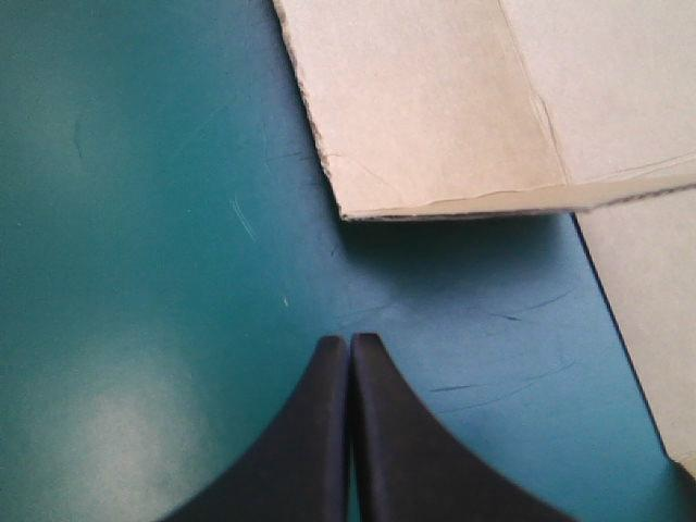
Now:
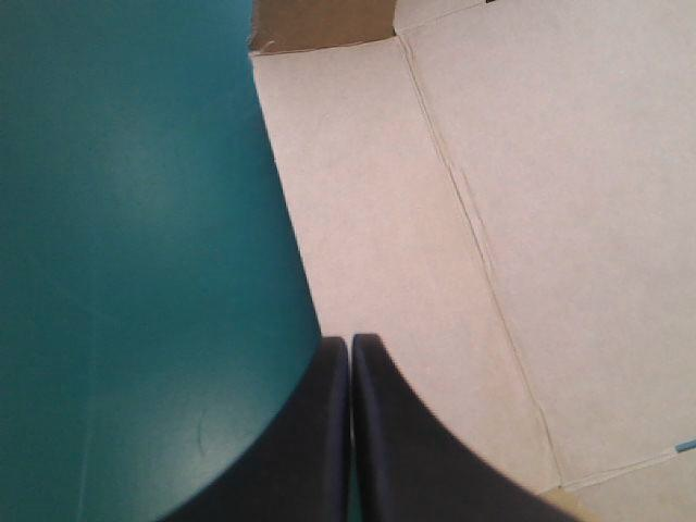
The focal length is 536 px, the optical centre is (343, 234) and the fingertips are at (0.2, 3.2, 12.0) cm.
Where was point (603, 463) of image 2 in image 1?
[620, 162]
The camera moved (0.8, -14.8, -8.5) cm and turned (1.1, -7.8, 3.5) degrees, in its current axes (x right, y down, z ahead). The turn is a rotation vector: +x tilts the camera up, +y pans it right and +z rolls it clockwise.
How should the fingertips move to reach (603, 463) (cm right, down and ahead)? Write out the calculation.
Match in image 1: (620, 162)
Lens distortion: small
Corrected for the turn = (620, 162) rotated by (-1.1, 7.8, -3.5) degrees = (714, 146)
Shift in y = 146 − 463 = -317 px
Pixels from centre = 146 − 234 = -88 px
Depth = (focal length × move down − pixels from centre × move ahead) ÷ shift = (536 × (-14.8) − (-88) × (-8.5)) ÷ (-317) = (-7932.8 − 748) ÷ (-317) = -8680.8 ÷ (-317) = 27.4 cm
Right of the camera ≈ 13.1 cm
Down from the camera ≈ 11.6 cm
From the fingertips = (right, down, depth) − fingertips = (13.1, 11.6, 27.4) − (0.2, 3.2, 12.0) = (12.9, 8.4, 15.4) cm
Is that point where the fingertips would close? no
